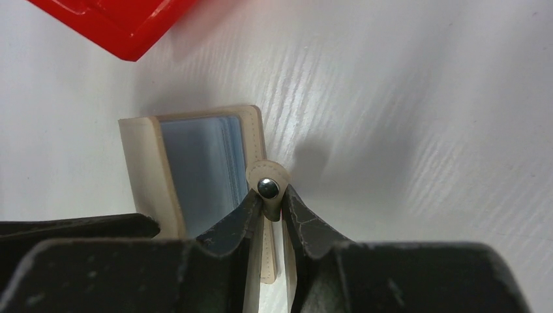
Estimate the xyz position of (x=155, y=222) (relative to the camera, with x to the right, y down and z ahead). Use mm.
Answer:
(-57, 31, 134)

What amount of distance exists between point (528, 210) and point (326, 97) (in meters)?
0.09

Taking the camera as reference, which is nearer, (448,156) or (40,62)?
(448,156)

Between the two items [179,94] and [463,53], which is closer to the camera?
[463,53]

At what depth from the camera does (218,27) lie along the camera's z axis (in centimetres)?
14.4

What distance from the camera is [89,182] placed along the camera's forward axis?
20.8 cm

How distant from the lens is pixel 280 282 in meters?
0.17

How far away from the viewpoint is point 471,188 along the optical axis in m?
0.12

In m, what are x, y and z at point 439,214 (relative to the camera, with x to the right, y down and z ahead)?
(0.073, 0.025, 0.125)

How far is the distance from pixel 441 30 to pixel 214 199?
13.4 centimetres

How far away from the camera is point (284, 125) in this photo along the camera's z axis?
0.14 metres

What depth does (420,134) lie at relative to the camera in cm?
12.1

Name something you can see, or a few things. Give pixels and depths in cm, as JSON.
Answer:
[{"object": "tan card holder", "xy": [147, 163], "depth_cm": 13.8}]

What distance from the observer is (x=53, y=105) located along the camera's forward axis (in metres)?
0.20

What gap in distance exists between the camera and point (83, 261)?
0.03m

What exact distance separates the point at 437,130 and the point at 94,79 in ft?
0.66

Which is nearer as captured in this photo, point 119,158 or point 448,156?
point 448,156

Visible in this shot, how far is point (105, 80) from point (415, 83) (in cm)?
18.0
